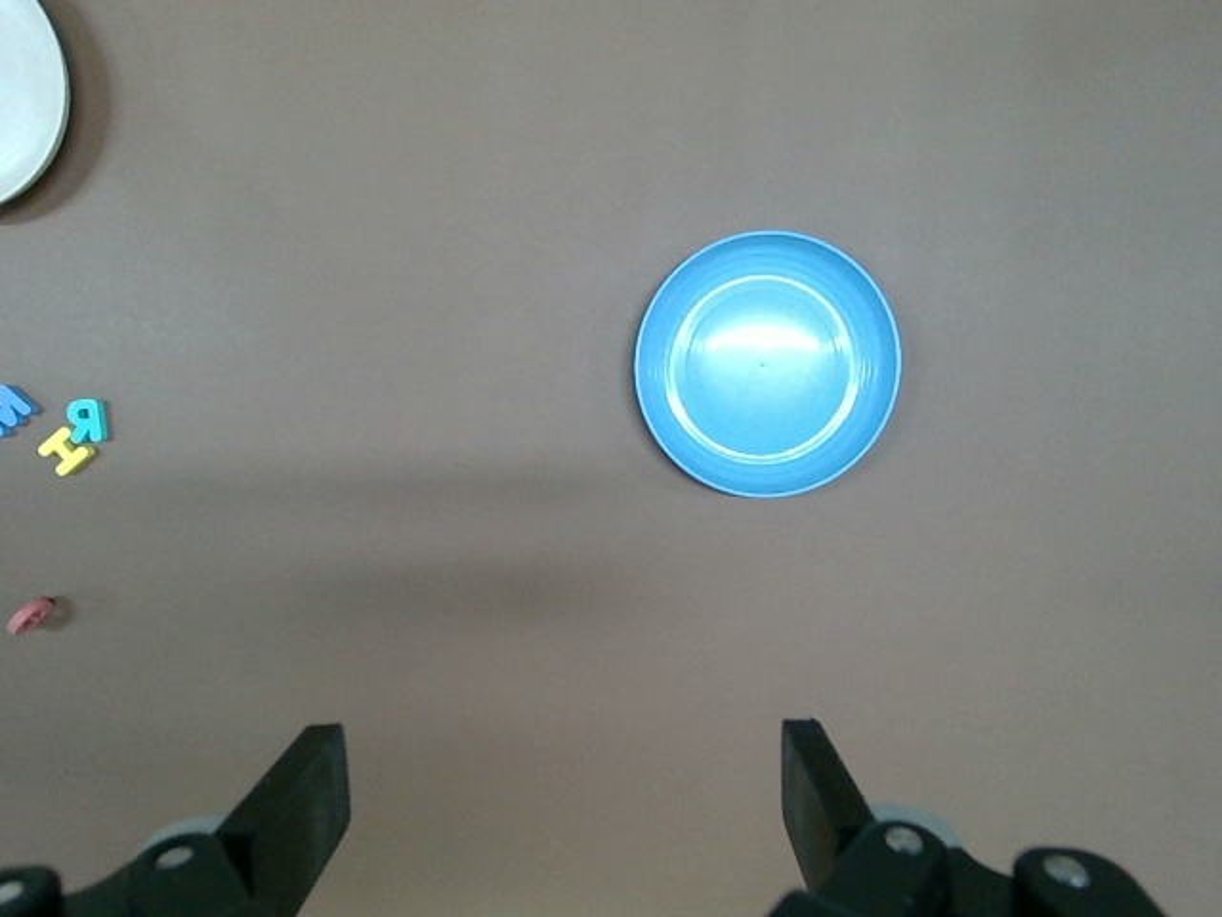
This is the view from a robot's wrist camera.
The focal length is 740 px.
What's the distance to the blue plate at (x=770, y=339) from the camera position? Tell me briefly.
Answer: Estimated at 56.4 cm.
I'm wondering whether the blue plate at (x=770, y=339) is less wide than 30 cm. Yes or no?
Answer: Yes.
